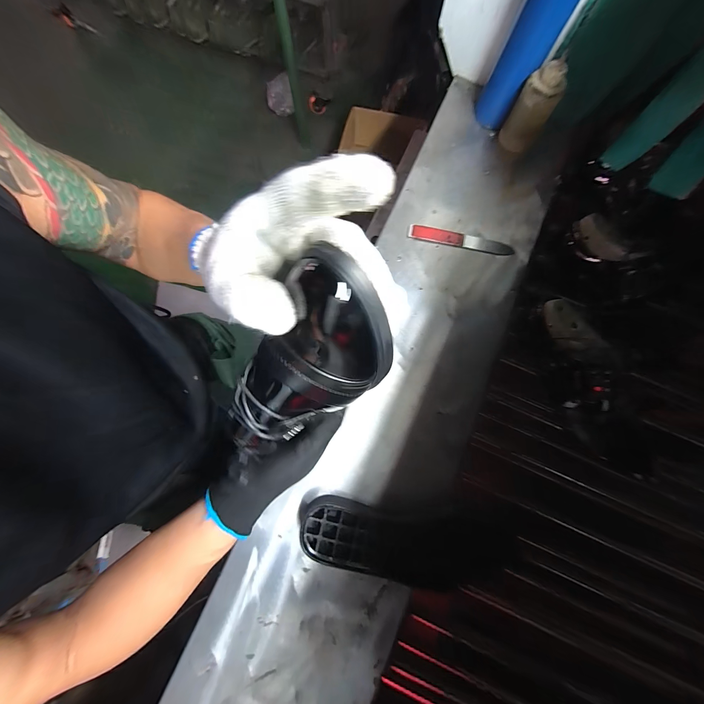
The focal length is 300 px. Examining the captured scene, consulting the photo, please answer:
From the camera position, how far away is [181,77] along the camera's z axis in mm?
1503

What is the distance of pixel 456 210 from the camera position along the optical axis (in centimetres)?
48.5

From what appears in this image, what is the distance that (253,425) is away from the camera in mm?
238

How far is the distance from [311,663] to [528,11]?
0.877 metres

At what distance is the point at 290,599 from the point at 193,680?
139 millimetres

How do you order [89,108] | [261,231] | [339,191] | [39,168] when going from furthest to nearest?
[89,108] > [39,168] > [261,231] > [339,191]

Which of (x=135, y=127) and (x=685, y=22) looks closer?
(x=685, y=22)

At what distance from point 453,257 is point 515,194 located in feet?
0.523

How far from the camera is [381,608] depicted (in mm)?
376

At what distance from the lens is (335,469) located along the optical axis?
16.08 inches

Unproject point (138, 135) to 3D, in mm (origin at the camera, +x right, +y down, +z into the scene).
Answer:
(-1190, -1205, 1661)

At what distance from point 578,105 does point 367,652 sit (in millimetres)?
845

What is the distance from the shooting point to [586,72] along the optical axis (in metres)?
0.449

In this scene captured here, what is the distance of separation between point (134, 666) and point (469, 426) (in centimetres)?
101.7

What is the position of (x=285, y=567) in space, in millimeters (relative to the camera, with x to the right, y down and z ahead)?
(-86, 279, 386)

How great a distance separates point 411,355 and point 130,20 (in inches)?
81.89

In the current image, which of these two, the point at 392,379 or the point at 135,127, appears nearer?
the point at 392,379

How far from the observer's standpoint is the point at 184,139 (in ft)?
5.458

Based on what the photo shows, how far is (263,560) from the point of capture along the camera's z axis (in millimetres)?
392

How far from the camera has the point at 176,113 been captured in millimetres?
1589

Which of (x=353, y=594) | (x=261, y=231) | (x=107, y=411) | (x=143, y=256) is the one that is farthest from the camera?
(x=353, y=594)

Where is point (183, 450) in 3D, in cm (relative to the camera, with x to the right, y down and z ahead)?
(-22.5, 13.2, 39.8)

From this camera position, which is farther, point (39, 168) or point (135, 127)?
point (135, 127)
